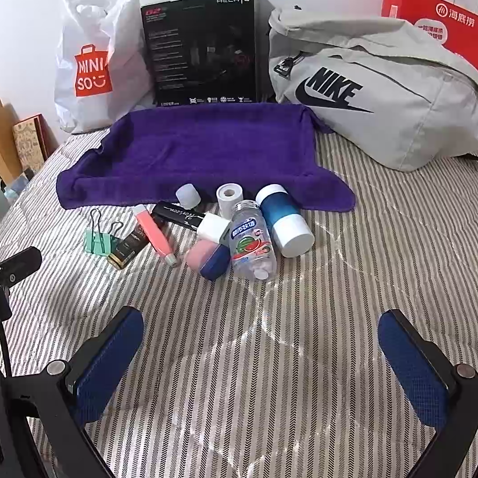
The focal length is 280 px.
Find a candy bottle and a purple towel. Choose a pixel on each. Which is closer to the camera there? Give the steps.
Candy bottle: pixel (251, 239), depth ≈ 24.3 cm
Purple towel: pixel (206, 149), depth ≈ 39.9 cm
Comparison: 24.3 < 39.9
Answer: candy bottle
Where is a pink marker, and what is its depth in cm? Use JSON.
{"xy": [155, 232], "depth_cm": 27.8}
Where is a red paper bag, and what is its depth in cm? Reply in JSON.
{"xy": [448, 30], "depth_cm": 30.6}
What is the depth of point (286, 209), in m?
0.271
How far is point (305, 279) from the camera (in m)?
0.257
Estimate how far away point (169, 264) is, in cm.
27.2
